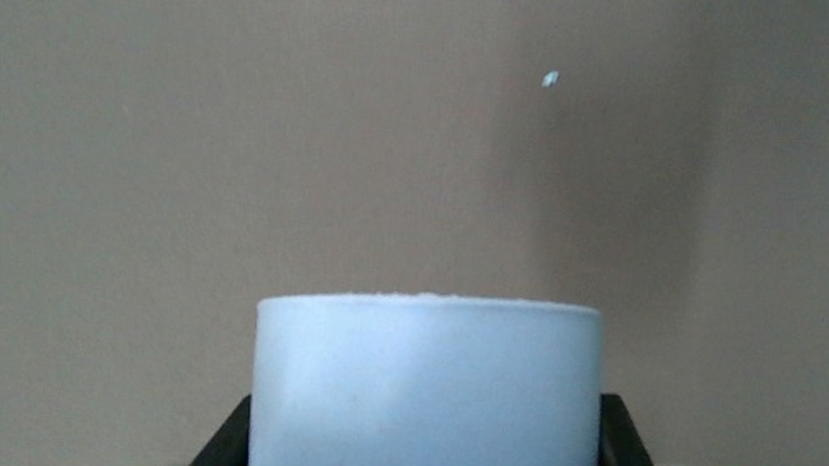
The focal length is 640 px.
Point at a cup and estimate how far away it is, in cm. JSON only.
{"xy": [426, 425], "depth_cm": 10.0}
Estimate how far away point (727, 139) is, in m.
0.303
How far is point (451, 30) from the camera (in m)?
0.305
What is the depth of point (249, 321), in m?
0.313
